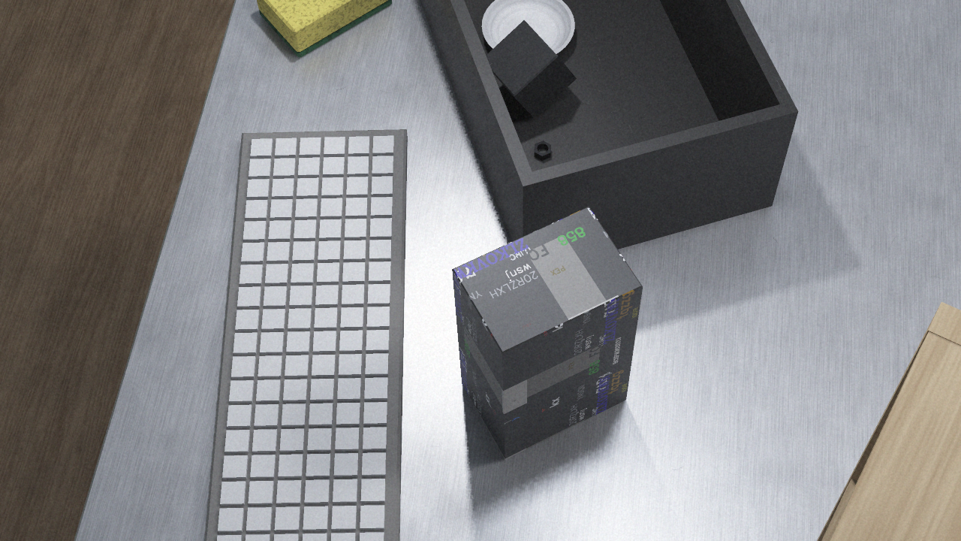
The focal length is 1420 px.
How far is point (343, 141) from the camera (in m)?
1.10
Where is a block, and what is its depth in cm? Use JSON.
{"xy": [529, 68], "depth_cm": 108.6}
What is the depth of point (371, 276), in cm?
104.3
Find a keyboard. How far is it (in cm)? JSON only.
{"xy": [313, 341], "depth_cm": 101.7}
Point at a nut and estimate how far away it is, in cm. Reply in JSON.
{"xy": [540, 146], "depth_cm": 111.1}
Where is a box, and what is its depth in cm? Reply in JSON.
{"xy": [546, 330], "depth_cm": 85.2}
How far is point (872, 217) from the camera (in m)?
1.08
